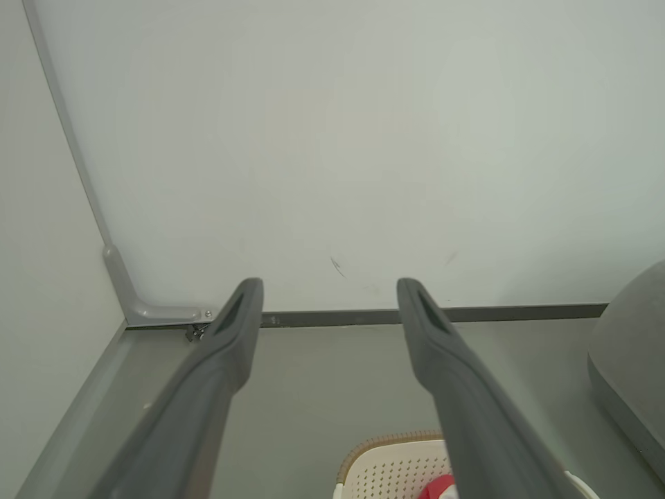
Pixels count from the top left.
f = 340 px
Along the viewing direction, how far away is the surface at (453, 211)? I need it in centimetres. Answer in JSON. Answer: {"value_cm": 74.8}
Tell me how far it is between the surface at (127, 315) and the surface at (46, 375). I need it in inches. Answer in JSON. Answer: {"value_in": 9.9}
